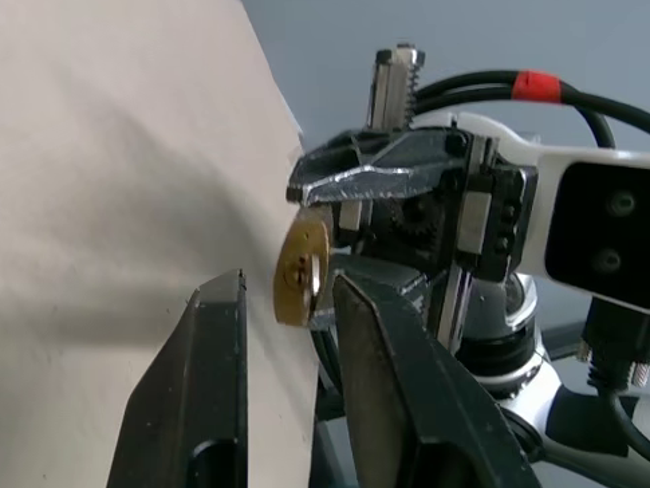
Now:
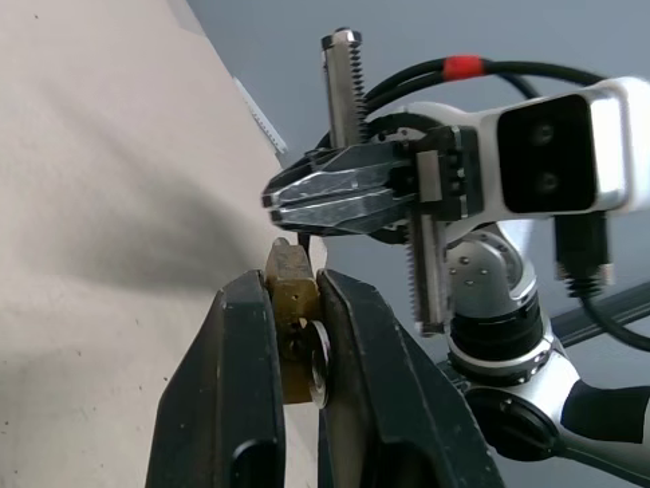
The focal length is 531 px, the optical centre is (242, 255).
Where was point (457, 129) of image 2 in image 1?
moved
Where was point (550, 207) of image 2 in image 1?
moved
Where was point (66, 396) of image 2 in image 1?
[105, 299]
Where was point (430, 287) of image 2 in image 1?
moved
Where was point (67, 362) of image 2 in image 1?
[108, 270]
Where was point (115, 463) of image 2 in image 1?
hidden
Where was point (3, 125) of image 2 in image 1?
[62, 43]
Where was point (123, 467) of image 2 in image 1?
hidden
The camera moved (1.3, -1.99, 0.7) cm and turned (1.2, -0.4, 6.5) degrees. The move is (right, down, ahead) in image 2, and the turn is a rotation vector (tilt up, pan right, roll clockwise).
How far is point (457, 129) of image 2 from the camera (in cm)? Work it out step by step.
Same point in image 1: it moved, so can't triangulate
Depth by eye ≈ 18.7 cm
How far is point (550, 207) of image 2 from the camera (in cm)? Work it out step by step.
Same point in image 1: it moved, so can't triangulate
Depth by eye ≈ 18.2 cm
